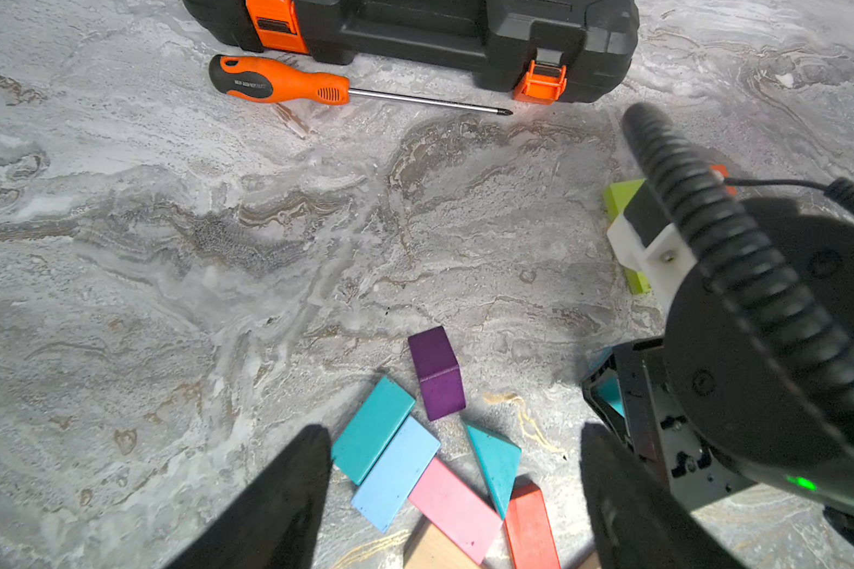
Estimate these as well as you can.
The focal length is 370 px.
Query: Compute the lateral displacement of the orange-handled screwdriver near [281, 81] from the center of the fingertips. Report lengths in mm. Positive means right.
Result: -146
Query: What is the remaining forward travel for the fingers to reach the orange-handled screwdriver near [281, 81] in mm?
Result: 265
